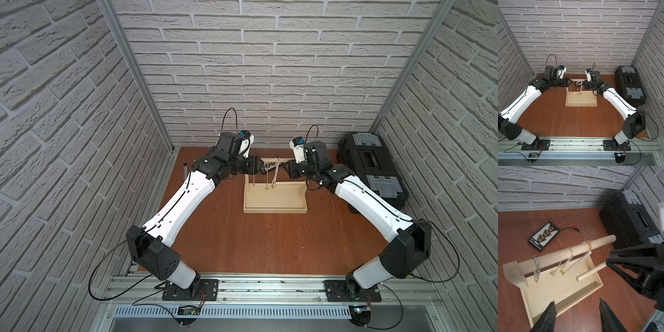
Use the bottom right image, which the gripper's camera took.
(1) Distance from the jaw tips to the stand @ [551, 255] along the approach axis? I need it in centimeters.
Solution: 7.4 cm
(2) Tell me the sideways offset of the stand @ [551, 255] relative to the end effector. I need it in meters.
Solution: left 0.046 m
